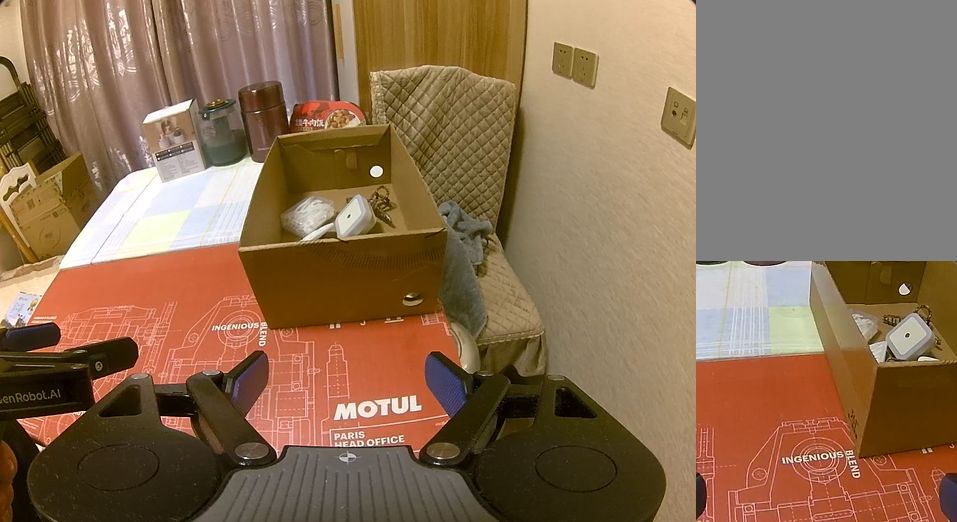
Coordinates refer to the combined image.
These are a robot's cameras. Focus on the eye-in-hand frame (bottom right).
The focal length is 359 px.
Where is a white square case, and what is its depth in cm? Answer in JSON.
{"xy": [907, 335], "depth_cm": 50.9}
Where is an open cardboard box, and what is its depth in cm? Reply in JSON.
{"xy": [948, 392], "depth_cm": 34.3}
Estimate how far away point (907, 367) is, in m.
0.31
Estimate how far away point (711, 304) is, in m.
0.61
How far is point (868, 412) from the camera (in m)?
0.34
